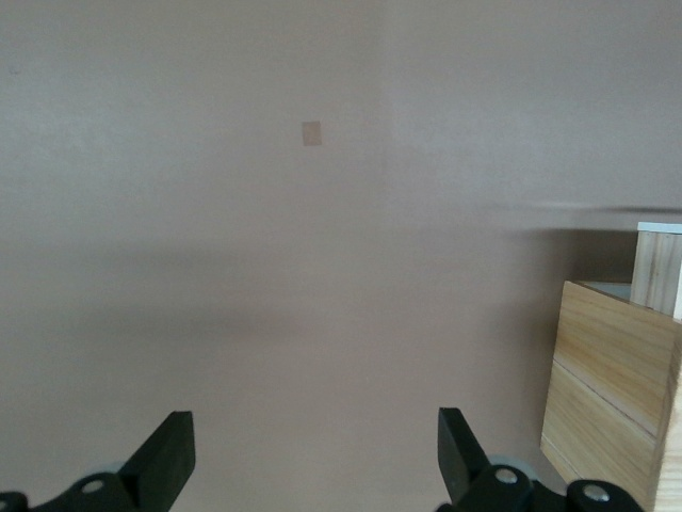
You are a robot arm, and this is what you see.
Tell me the distance between the camera and point column 97, row 148.

20.4 inches

From where this photo was taken, how far away is point column 602, row 128?

20.9 inches

What depth does the camera see point column 409, row 397 at?

23.4 inches

Between point column 198, row 127 and point column 137, row 248, how far is it?

7.0 inches

Tell me how far into the scene point column 198, row 127 sits, measured from the camera.

20.4 inches

Range to point column 52, row 340?

22.0 inches

Estimate the distance from the camera to point column 646, row 298.

17.4 inches

How far do you reckon point column 602, row 128 is from point column 646, row 298?

9.0 inches

